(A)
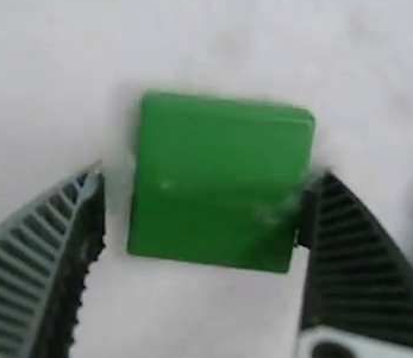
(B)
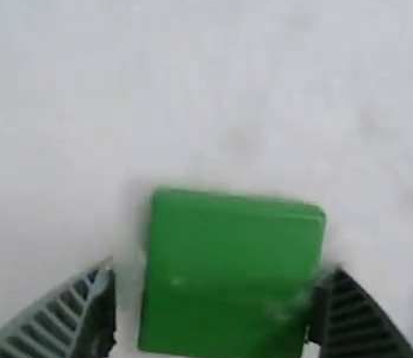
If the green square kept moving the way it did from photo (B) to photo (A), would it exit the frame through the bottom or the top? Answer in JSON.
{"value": "the top"}

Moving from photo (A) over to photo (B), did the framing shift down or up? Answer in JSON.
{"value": "up"}

